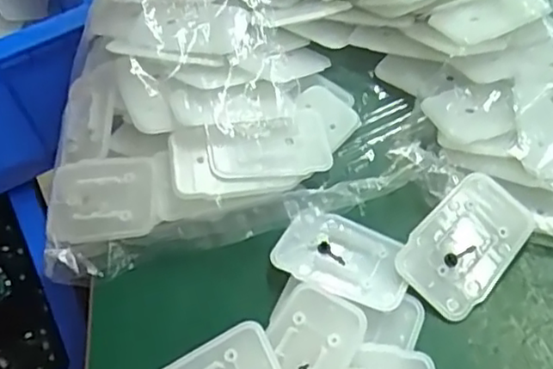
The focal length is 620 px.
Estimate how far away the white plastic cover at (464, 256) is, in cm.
31.3
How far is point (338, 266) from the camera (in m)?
0.315
